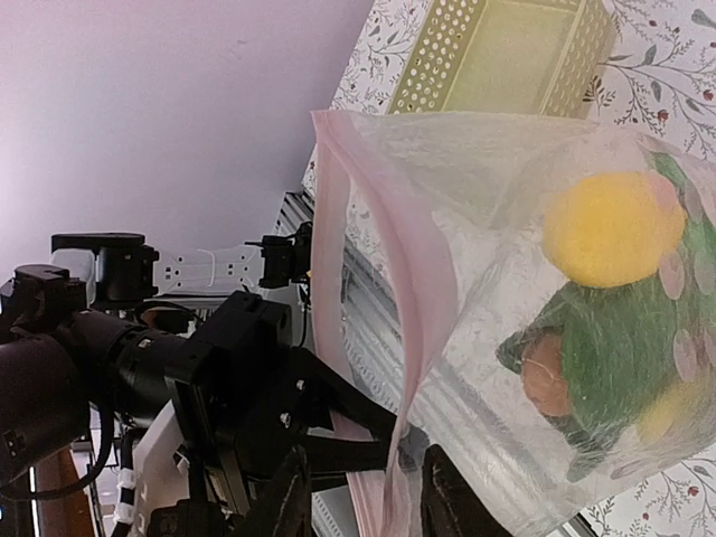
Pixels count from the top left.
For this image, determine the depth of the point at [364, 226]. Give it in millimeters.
620 mm
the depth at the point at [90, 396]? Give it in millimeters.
155 mm
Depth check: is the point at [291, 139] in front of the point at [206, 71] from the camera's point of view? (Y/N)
N
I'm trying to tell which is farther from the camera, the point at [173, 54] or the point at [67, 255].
the point at [173, 54]
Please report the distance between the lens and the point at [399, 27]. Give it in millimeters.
557 mm
